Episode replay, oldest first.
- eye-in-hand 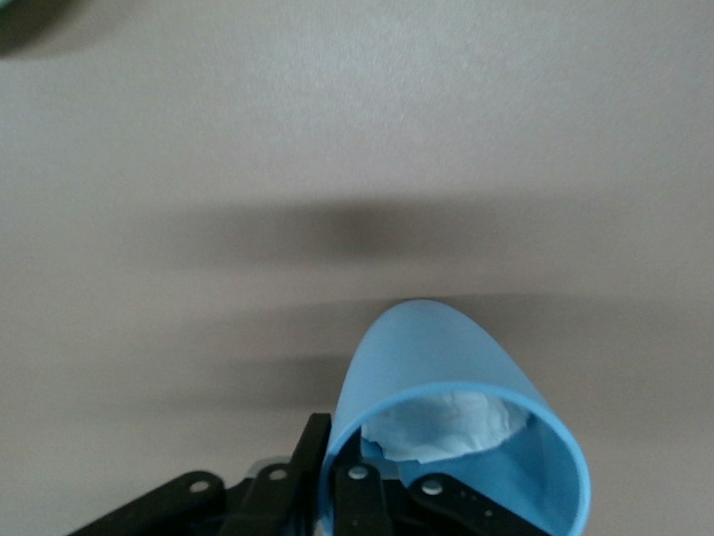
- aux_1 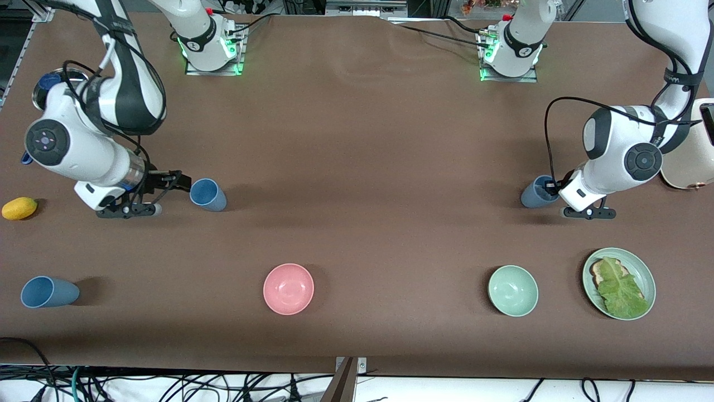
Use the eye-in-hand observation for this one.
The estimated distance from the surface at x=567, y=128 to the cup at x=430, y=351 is 121 millimeters.
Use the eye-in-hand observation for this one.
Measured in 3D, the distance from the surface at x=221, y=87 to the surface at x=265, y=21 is 34 millimeters.
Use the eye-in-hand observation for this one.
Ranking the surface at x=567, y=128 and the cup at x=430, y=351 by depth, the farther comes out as the surface at x=567, y=128.
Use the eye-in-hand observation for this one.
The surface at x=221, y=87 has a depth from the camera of 197 millimeters.
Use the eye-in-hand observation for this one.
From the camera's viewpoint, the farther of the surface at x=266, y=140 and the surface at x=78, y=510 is the surface at x=78, y=510.
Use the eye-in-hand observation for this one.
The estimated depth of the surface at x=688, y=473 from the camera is 238 millimeters.
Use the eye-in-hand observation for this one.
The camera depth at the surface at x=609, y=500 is 246 millimeters.
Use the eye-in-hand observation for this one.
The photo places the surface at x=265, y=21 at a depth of 189 millimeters.
